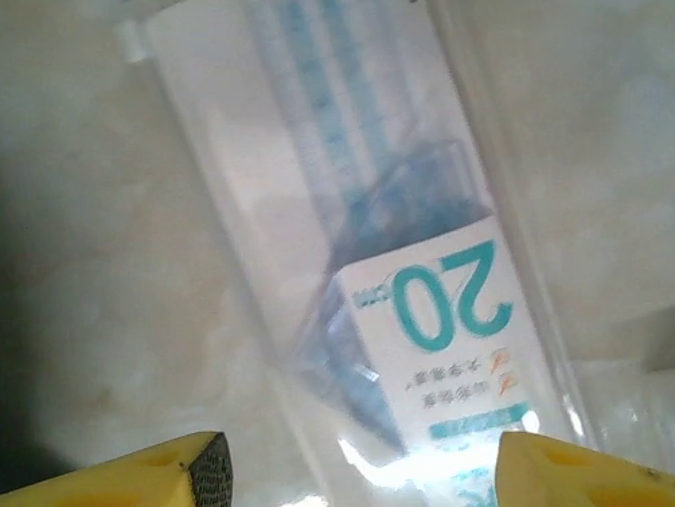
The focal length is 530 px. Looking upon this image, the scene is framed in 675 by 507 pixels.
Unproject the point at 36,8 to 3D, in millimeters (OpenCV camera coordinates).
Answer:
(-90, -73, 162)

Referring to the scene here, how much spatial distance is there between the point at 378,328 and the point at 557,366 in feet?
0.174

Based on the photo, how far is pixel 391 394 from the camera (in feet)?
0.519

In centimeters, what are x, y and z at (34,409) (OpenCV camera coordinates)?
(-11.4, 5.9, 20.2)

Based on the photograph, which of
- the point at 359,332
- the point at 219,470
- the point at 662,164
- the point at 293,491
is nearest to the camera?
the point at 219,470

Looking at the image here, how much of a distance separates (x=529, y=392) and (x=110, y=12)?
0.165 meters

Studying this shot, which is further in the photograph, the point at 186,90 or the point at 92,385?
the point at 92,385

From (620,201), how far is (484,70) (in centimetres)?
4.9

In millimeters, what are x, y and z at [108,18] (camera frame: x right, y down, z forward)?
(-67, -69, 157)

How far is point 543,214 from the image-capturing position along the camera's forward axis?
141mm

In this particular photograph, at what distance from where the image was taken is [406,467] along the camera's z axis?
0.552 ft

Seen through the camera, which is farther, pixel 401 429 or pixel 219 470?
pixel 401 429

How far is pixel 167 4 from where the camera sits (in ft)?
0.499

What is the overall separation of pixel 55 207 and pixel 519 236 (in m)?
0.147

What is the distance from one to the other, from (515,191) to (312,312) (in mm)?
70

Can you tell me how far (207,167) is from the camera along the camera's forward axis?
16.1cm

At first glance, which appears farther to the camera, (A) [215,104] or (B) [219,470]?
(A) [215,104]

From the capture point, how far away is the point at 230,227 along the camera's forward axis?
6.46 inches

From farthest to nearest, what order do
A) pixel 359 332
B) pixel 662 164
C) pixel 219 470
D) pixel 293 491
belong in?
pixel 293 491
pixel 359 332
pixel 662 164
pixel 219 470

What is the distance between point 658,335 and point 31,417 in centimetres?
21.7

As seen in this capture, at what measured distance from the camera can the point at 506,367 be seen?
5.90 inches

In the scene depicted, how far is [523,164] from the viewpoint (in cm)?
13.9

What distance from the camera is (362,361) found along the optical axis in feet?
0.540
